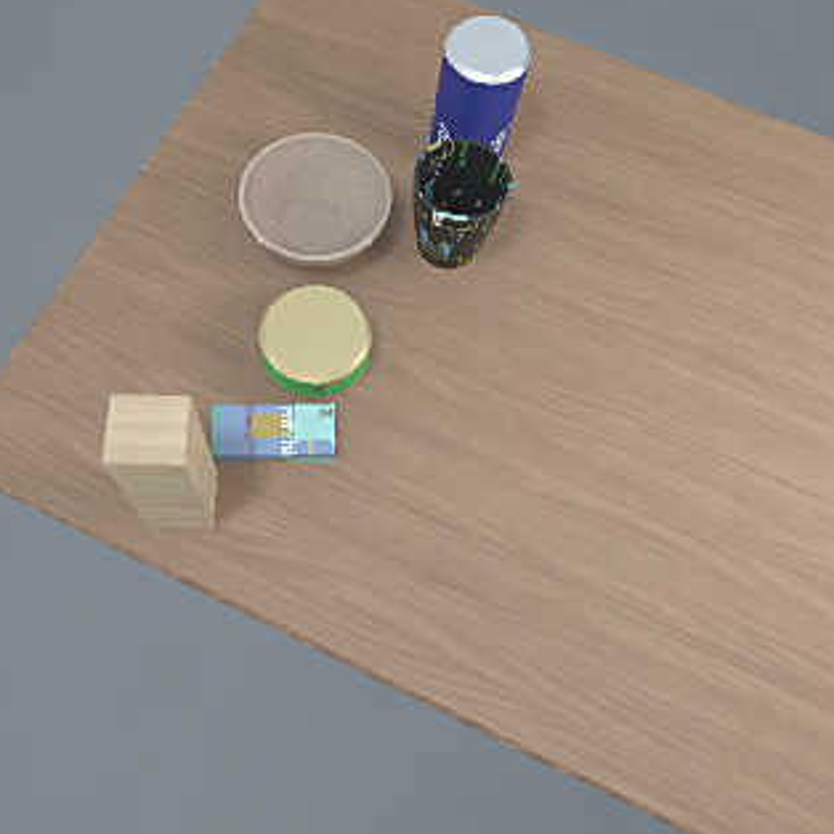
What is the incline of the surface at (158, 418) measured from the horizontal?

0 deg

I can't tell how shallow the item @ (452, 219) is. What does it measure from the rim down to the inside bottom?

8.4 cm

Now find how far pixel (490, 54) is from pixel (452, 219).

13.0 cm

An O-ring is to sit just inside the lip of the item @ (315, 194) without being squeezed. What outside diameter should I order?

11.3 cm

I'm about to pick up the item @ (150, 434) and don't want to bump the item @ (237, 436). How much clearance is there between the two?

0.7 cm

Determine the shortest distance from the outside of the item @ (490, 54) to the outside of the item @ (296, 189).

6.0 cm

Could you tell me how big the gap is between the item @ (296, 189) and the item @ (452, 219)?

1.8 cm

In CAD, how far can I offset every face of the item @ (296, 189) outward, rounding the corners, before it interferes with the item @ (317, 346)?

1.5 cm

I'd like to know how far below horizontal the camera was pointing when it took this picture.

68 deg

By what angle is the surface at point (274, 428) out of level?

0 deg

